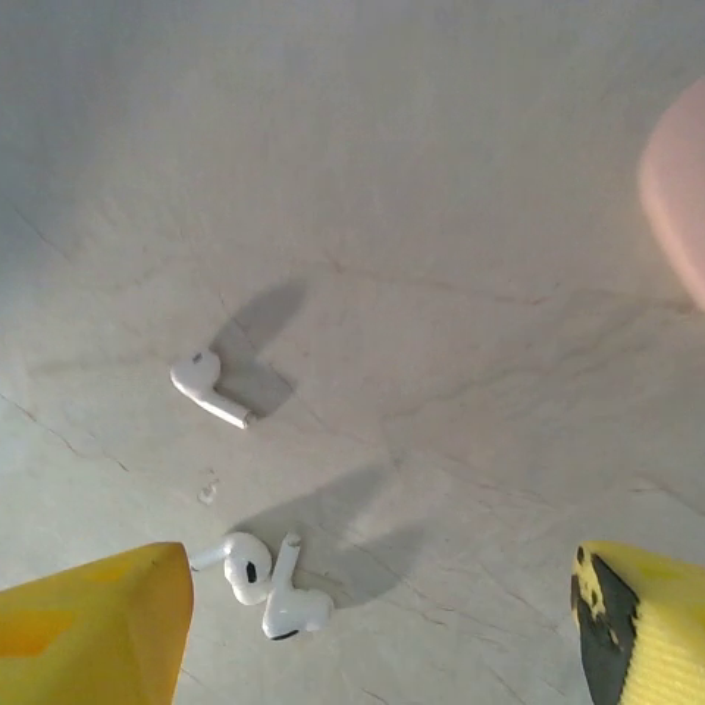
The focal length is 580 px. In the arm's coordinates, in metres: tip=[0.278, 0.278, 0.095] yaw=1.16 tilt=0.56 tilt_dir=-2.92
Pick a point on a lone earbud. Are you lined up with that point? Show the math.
Lone earbud: at (209, 387)
Spot straight below the gripper: (474, 470)
Error right in the picture: about -0.087 m
Error up in the picture: about 0.023 m
Picture right, in the arm's axes = (cos(yaw), sin(yaw)) = (cos(1.16), sin(1.16)) = (0.399, 0.917)
Picture up, in the arm's axes = (-sin(yaw), cos(yaw)) = (-0.917, 0.399)
Move = error right * picture right + error up * picture up = -0.087 * (0.399, 0.917) + 0.023 * (-0.917, 0.399) = (-0.056, -0.071) m
Goal = tip + move = (0.278, 0.278) + (-0.056, -0.071) = (0.222, 0.207) m
Distance to move = sqrt((-0.056)^2 + (-0.071)^2) = 0.090 m
Lined up (within 0.02 m)? 0.090 >= 0.02, so no
